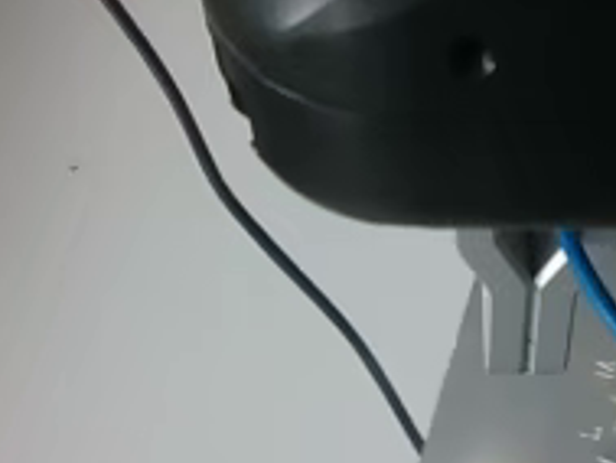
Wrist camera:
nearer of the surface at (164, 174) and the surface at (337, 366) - The surface at (337, 366).
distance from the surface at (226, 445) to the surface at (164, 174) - 38.9 centimetres.
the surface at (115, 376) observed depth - 121.4 centimetres.
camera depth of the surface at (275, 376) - 112.1 centimetres.
